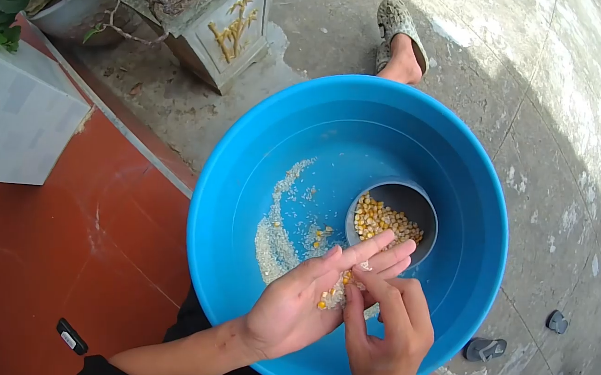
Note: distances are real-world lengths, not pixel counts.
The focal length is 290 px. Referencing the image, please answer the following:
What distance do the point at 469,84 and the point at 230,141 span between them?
101.8 cm

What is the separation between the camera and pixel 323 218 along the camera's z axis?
1.417ft

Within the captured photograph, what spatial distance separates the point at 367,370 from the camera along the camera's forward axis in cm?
22.1

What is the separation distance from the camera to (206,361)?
25.2 cm

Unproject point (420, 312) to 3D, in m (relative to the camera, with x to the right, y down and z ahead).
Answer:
(0.110, 0.111, 0.222)

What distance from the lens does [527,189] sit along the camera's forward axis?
3.027 ft

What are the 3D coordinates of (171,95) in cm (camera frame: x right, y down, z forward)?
(-41.9, -31.1, 83.3)

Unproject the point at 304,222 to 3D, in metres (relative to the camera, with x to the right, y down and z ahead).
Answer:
(0.006, 0.053, 0.435)

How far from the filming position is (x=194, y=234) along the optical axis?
0.313m

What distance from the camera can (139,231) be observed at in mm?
533

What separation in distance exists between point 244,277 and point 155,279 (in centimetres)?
28.4

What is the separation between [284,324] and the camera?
0.762 feet

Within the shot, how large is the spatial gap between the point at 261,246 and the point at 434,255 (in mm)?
272

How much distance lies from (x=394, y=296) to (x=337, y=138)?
263 millimetres

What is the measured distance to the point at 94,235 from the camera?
523 mm

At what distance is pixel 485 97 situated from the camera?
0.918m

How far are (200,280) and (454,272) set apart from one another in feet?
1.110

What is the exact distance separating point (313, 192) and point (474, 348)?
3.308 ft
